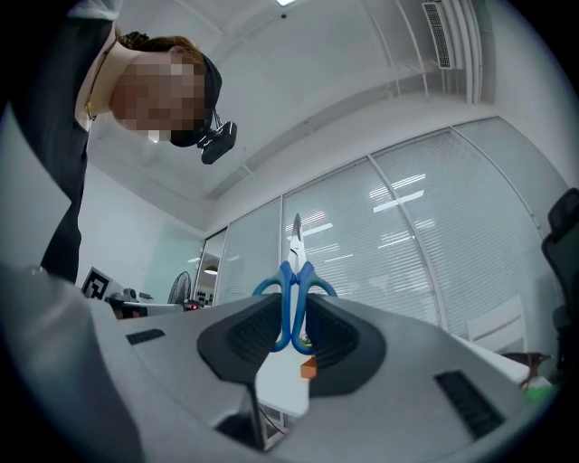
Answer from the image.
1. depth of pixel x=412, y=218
That's 29.7 in.
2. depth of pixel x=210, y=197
That's 114.6 in.
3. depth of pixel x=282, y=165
That's 76.1 in.
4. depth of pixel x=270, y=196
That's 67.9 in.
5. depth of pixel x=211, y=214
That's 108.7 in.
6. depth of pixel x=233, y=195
That's 96.6 in.
